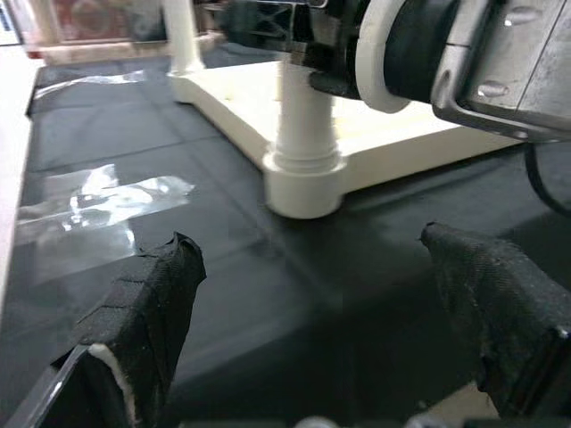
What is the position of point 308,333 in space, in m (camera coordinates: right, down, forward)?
(0.010, 0.058, 0.176)

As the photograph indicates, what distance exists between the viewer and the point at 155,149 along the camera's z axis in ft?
1.149

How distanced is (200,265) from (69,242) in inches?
6.70

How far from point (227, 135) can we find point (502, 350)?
13.04 inches

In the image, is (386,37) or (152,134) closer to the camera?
(386,37)

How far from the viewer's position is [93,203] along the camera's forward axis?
0.267m

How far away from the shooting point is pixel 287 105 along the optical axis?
0.217 m

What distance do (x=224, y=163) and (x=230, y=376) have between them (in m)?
0.204

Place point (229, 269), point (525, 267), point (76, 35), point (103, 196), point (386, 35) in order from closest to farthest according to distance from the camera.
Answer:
point (525, 267), point (386, 35), point (229, 269), point (103, 196), point (76, 35)

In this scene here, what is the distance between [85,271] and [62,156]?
0.183m

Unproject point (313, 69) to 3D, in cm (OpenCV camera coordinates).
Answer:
(1.4, -7.6, 18.7)

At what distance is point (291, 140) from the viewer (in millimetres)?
229

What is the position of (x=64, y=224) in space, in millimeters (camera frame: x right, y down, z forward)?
(-152, 6, 246)

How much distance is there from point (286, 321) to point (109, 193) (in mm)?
183

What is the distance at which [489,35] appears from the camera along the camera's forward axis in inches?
4.29

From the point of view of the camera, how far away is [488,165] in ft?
1.044

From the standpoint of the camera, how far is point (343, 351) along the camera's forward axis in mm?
172

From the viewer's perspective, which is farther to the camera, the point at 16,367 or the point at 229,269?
the point at 229,269

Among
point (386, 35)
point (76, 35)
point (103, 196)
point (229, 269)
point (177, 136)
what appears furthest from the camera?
point (76, 35)

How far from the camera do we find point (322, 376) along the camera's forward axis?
164 millimetres

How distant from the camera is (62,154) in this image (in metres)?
0.342

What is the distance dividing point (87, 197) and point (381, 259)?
0.720 ft

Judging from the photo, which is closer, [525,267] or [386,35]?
[525,267]
